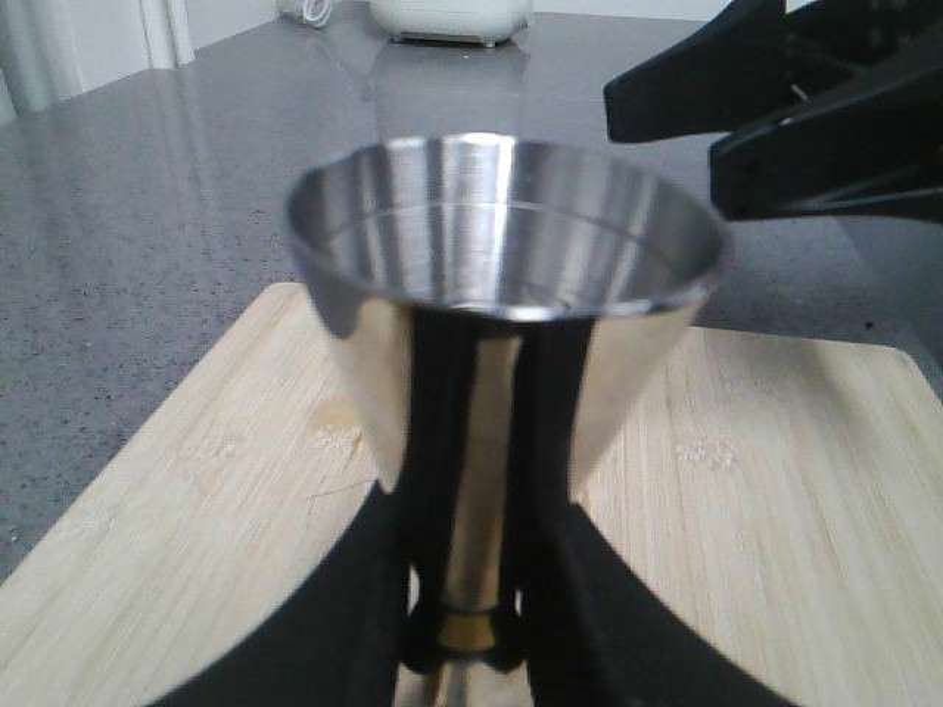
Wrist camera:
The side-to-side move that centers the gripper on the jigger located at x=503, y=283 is 0.005 m right.
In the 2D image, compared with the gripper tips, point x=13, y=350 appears higher.
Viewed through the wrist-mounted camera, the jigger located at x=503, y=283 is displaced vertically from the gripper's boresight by 0.041 m up.
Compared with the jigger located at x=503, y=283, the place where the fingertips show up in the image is lower.
